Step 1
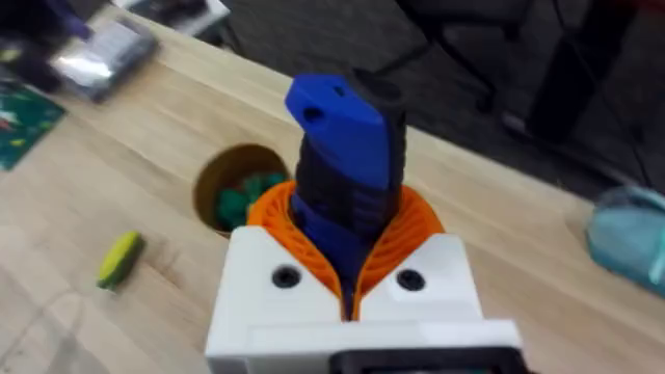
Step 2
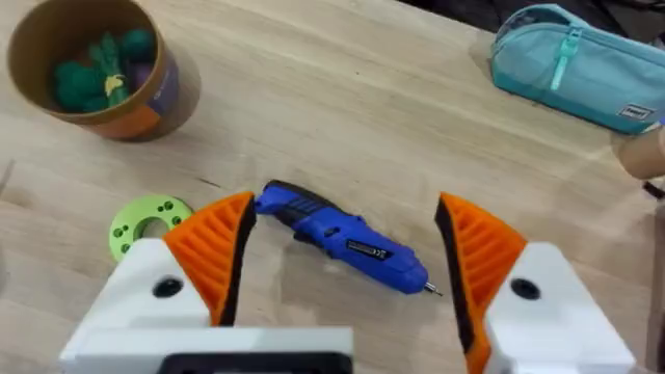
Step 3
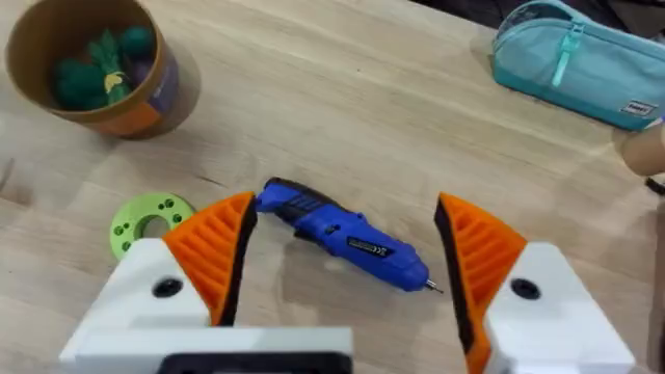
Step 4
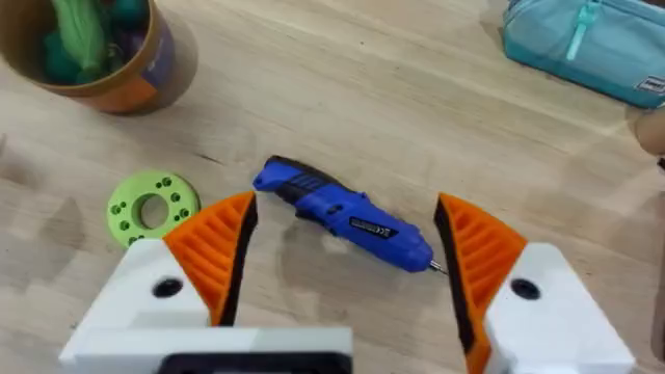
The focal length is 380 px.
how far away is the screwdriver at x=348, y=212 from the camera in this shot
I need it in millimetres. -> 386 mm
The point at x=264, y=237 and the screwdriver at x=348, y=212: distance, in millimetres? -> 102 mm
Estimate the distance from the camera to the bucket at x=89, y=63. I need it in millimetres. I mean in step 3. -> 419 mm
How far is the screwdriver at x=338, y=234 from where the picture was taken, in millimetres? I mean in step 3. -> 396 mm
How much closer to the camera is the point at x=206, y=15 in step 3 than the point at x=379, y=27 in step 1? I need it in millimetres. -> 1313 mm
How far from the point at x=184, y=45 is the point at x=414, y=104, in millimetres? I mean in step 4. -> 278 mm
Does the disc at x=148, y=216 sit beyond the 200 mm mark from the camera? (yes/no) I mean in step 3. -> yes
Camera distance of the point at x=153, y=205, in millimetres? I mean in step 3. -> 410 mm
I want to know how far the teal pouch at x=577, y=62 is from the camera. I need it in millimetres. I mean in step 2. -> 427 mm
